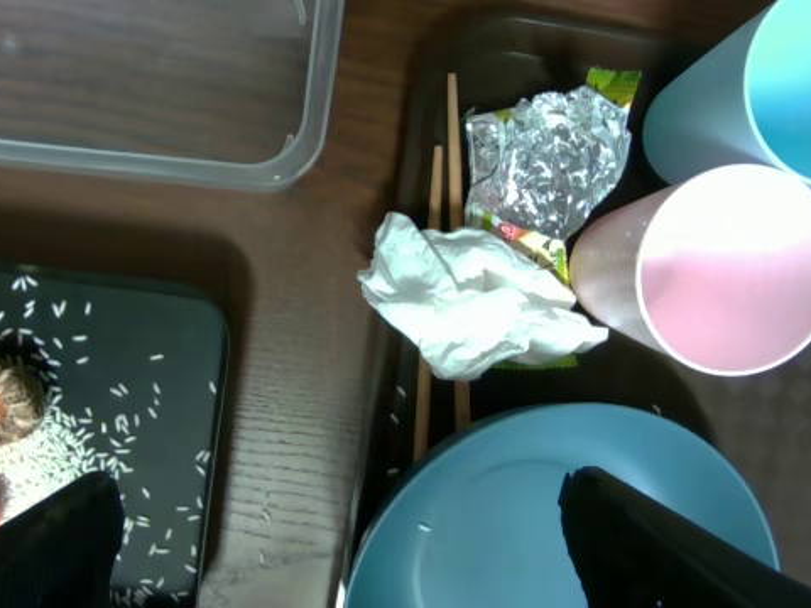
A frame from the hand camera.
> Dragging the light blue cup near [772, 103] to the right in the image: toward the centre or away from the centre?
Away from the centre.
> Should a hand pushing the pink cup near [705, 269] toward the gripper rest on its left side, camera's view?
No.
